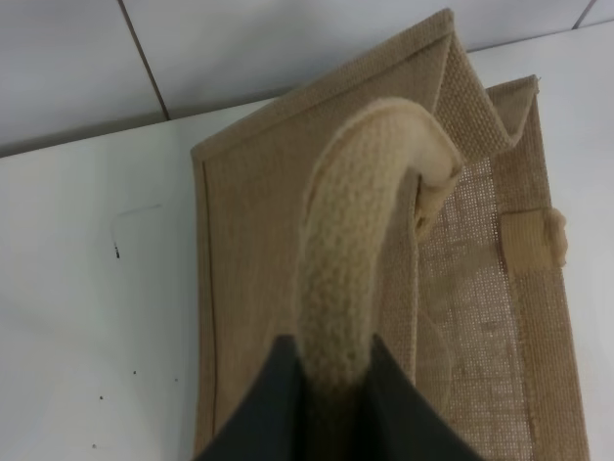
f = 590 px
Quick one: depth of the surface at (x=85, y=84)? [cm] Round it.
44 cm.
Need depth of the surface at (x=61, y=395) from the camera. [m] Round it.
0.47 m.
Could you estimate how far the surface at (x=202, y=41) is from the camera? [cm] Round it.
41 cm.
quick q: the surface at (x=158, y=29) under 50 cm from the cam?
Yes.
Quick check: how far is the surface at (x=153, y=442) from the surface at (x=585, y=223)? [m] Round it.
0.38 m.
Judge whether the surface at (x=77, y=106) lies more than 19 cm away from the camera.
Yes.
